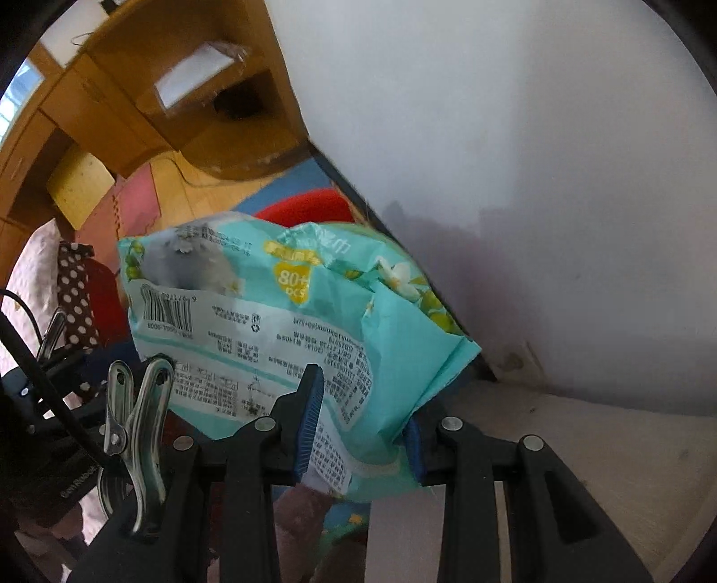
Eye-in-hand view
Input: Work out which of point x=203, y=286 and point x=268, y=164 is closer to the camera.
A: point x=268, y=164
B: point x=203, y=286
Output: B
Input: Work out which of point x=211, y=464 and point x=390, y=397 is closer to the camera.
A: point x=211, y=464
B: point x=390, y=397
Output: A
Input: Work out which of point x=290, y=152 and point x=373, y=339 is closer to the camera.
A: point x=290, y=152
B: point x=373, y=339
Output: B
